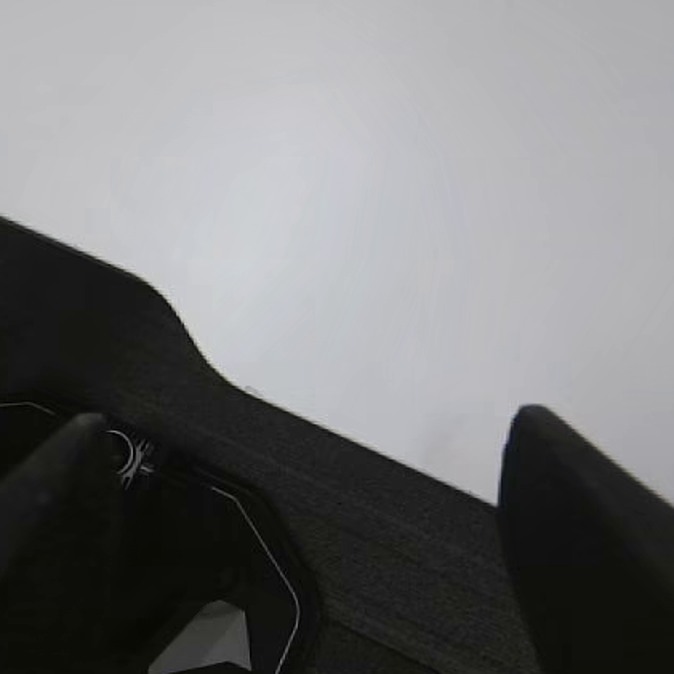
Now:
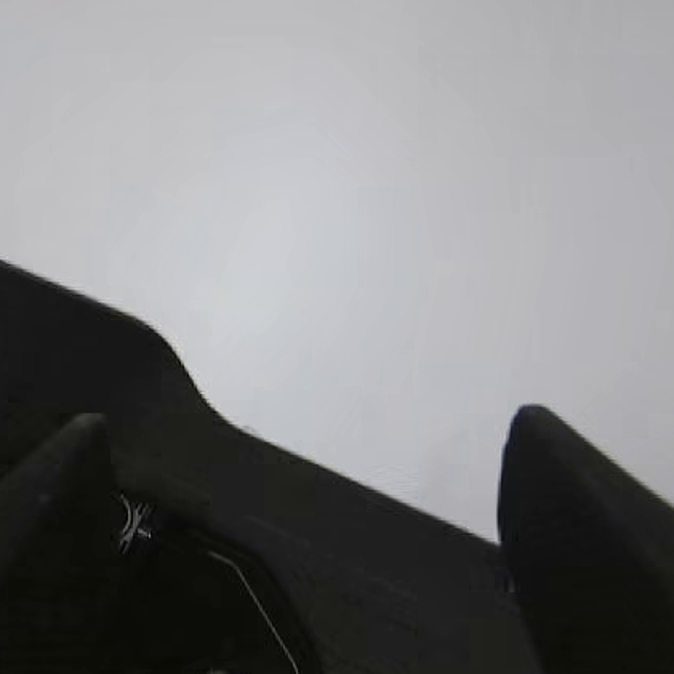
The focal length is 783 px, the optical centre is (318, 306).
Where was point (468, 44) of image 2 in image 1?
out of view
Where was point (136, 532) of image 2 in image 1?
[139, 468]
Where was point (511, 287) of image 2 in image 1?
[521, 247]
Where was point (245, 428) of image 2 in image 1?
[248, 389]
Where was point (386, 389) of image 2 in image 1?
[391, 352]
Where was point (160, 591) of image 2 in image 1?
[163, 525]
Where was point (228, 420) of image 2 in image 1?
[230, 381]
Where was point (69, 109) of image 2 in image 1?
[61, 54]
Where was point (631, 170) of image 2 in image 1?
[650, 124]
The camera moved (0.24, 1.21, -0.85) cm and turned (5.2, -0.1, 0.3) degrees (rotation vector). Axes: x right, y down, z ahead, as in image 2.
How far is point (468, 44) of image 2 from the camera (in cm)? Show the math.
Match in image 1: out of view, so can't triangulate
Depth ~ 35.0 cm
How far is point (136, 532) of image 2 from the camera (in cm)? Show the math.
Match in image 1: (139, 468)
Lens distortion: small
Without the rotation = (139, 468) rotated by (-5.2, 0.1, -0.3) degrees = (137, 545)
Shift in y = 545 - 532 = 13 px
Pixels from centre = 545 - 306 = 239 px
Depth = (focal length * move down - pixels from centre * move ahead) / shift = (783 * 1.21 - 239 * (-0.85)) / 13 = (947.43 - (-203.15)) / 13 = 1150.58 / 13 = 88.5 cm
